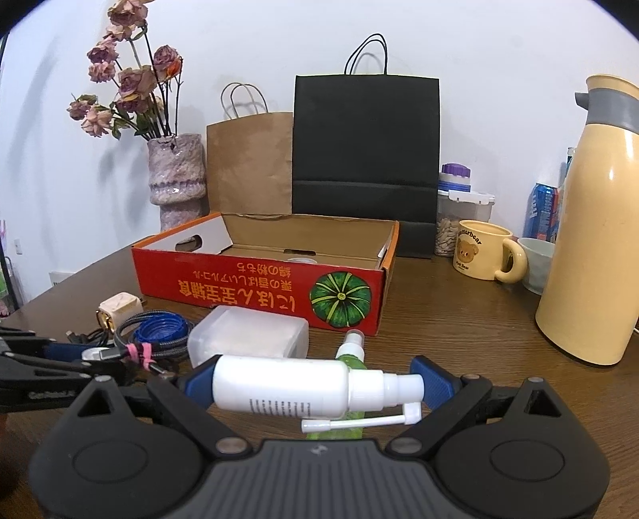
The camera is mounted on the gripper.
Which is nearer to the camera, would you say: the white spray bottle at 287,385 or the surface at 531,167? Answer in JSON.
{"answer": "white spray bottle at 287,385"}
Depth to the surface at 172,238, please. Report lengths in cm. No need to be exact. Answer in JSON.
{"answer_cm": 42}
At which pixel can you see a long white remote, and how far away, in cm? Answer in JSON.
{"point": null, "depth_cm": null}
